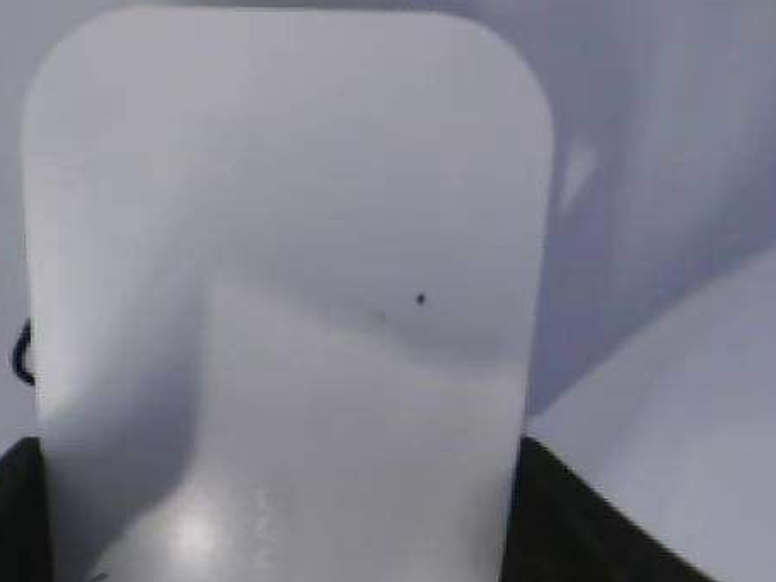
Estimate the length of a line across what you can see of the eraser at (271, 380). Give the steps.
Real size ≈ 6.1 cm
Endpoints: (36, 380), (526, 380)
Apparent size = 526 - 36 = 490 px
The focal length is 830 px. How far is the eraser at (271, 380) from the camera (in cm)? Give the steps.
Depth = focal length * real size / apparent size = 830 * 6.1 / 490 = 10.3 cm
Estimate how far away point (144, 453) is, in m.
0.107
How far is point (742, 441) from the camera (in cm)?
14.4
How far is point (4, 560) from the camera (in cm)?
9.2
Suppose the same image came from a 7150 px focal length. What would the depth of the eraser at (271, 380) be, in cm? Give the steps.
Depth = focal length * real size / apparent size = 7150 * 6.1 / 490 = 89.0 cm
